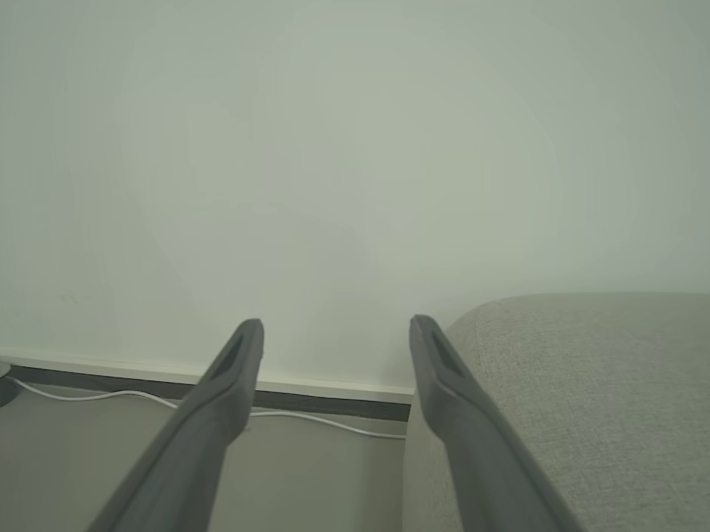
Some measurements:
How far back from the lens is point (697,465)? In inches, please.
approx. 6.5 in
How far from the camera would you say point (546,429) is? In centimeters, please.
approx. 20.3 cm
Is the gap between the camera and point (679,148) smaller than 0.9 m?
yes
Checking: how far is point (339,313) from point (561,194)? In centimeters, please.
approx. 32.1 cm
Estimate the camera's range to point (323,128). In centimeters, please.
approx. 42.6 cm
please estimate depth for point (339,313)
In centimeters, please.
approx. 54.6 cm
